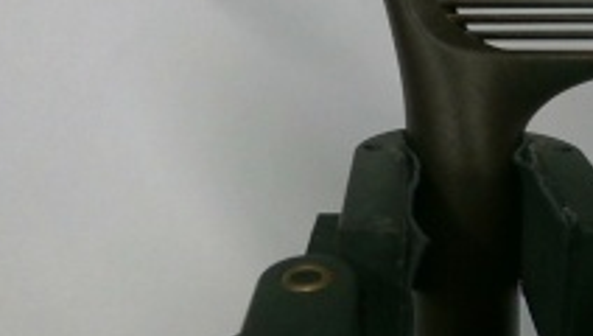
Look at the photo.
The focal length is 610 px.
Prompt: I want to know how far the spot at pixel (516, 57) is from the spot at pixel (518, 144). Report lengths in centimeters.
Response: 1.3 centimeters

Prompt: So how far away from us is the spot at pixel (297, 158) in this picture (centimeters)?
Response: 19.5 centimeters

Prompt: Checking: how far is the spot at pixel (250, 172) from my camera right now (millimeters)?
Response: 195 millimeters

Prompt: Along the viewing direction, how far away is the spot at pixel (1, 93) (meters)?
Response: 0.217 meters

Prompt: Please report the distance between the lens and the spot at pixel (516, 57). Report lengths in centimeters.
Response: 8.5 centimeters

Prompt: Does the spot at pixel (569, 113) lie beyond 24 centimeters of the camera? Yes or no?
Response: no

